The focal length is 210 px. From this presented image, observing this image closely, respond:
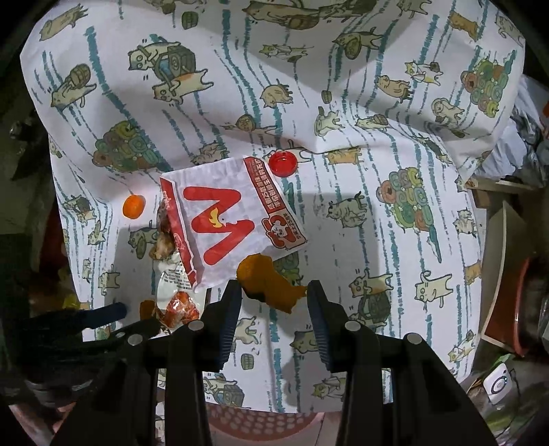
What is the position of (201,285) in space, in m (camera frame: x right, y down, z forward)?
(-0.059, 0.045, 0.162)

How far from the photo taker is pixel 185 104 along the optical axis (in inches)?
4.86

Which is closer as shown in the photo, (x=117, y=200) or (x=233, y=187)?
(x=233, y=187)

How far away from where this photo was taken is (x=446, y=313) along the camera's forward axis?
0.150 m

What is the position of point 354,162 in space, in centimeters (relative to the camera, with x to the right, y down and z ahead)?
(8.8, -7.5, 21.0)

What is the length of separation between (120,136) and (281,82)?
0.153 meters

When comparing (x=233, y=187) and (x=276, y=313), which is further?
(x=233, y=187)

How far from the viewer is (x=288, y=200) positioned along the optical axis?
208 mm

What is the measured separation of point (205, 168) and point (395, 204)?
0.647 ft

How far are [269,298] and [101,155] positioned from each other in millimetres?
195

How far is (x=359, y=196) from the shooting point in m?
0.200

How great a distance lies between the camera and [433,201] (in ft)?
0.606

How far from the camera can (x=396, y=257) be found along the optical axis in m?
0.177

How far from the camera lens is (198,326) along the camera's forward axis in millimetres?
76

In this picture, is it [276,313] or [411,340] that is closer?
[411,340]

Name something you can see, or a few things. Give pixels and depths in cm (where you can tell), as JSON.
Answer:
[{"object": "orange cap", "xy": [133, 206], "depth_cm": 22.4}, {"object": "cloth", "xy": [342, 103], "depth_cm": 19.8}, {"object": "board", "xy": [497, 274]}, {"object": "red cap", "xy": [283, 163], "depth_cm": 21.7}, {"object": "larger orange-brown peel", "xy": [271, 281], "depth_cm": 13.6}, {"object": "white snack wrapper", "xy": [172, 291], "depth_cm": 18.3}]

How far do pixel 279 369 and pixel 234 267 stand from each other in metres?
0.103

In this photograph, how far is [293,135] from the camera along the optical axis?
0.183m
